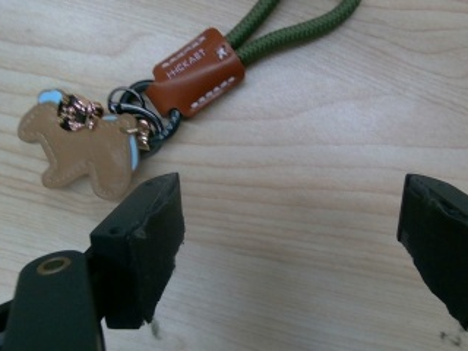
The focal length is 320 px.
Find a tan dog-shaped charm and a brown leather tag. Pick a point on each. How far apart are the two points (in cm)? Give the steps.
Tan dog-shaped charm: at (92, 151), depth ≈ 13.0 cm
Brown leather tag: at (201, 72), depth ≈ 12.7 cm
Difference in the image plane ≈ 5.5 cm
Depth difference = 13.0 - 12.7 = 0.3 cm
Total distance = √(difference in the image plane² + depth difference²) = √(5.5² + 0.3²) = 5.5 cm
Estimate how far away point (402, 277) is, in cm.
14.8
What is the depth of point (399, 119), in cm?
14.4
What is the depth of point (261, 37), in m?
0.131
